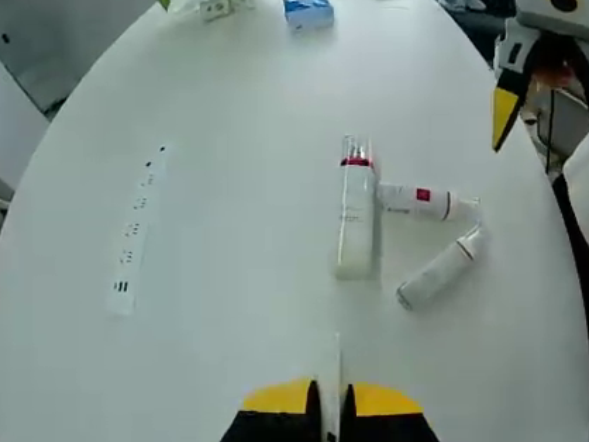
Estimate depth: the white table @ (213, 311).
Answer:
30.6 cm
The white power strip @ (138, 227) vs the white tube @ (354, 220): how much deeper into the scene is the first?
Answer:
9.0 cm
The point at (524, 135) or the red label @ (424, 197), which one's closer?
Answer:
The red label @ (424, 197)
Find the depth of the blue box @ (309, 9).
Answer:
52.5 cm
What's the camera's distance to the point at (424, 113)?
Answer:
38.7 cm
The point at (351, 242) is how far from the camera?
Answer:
28.5 cm
